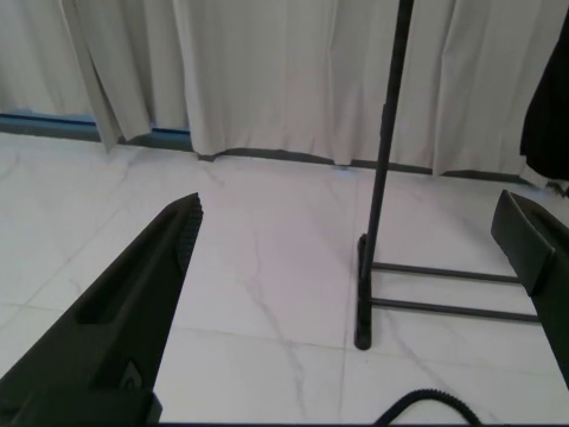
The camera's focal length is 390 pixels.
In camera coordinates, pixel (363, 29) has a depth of 137.7 cm.
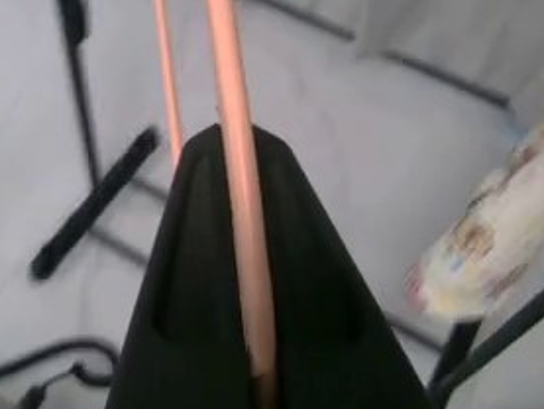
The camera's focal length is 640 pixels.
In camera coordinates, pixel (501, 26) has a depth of 144.4 cm.
